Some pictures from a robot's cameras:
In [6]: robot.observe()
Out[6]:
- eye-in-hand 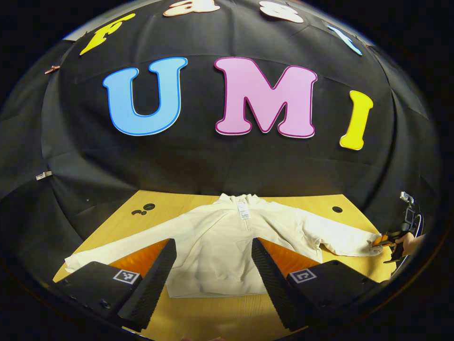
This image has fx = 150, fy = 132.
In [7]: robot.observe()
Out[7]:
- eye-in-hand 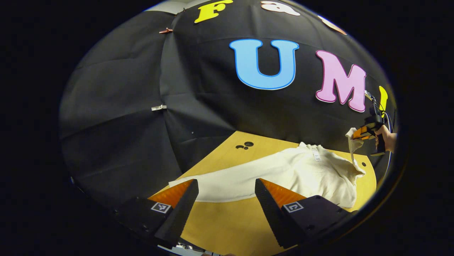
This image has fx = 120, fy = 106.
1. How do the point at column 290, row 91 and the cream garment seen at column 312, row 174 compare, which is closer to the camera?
The cream garment seen at column 312, row 174
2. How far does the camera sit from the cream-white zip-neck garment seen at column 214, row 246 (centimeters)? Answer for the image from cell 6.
39 cm
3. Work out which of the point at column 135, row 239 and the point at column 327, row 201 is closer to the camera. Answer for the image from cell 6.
The point at column 135, row 239
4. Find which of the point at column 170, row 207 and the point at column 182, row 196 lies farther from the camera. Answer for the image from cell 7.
The point at column 182, row 196
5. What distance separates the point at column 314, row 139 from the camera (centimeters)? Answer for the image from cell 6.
47 cm
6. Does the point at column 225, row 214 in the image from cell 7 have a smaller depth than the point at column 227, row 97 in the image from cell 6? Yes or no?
Yes
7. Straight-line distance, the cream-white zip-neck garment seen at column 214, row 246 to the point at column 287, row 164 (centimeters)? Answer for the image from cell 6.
41 cm
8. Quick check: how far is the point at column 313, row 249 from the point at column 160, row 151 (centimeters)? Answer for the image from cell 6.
64 cm
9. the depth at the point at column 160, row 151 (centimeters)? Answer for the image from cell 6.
52 cm
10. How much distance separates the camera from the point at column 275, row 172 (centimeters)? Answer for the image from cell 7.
41 cm
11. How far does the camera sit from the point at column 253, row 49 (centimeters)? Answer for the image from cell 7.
40 cm
